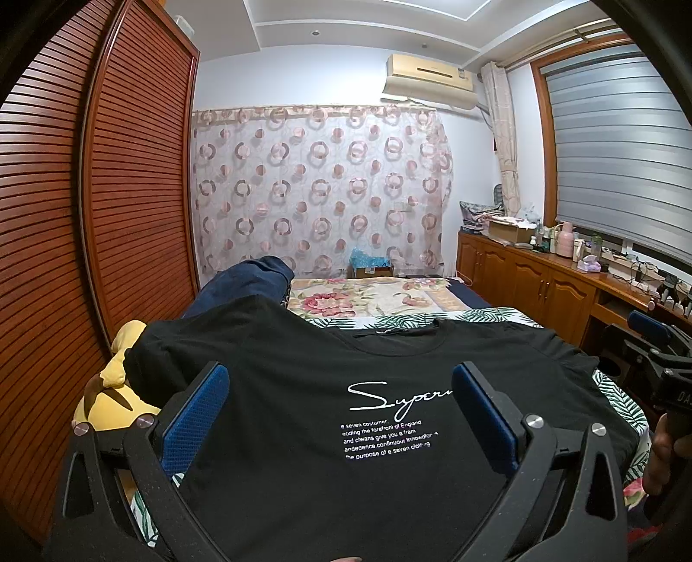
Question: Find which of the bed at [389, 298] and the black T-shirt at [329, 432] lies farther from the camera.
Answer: The bed.

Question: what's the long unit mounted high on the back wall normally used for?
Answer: cooling or heating the room

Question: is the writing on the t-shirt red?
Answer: no, the writing on the t-shirt is white.

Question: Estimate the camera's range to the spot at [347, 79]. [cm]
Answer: 178 cm.

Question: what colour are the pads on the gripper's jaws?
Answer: the pads are blue.

